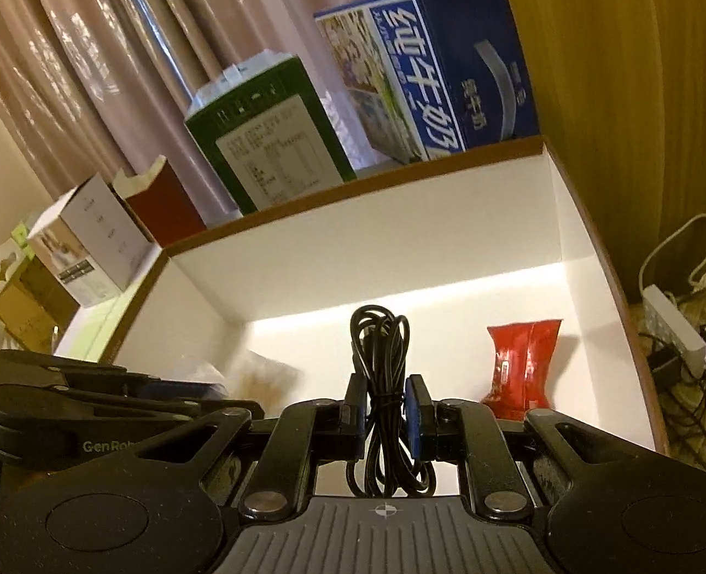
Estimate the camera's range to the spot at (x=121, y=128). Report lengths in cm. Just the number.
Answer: 135
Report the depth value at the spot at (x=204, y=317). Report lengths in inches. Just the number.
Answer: 16
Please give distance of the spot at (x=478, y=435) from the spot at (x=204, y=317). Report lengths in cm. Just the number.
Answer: 36
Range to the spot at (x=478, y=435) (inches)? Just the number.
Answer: 3
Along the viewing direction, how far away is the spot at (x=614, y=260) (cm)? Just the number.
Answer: 62
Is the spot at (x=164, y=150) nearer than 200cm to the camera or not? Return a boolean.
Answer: true
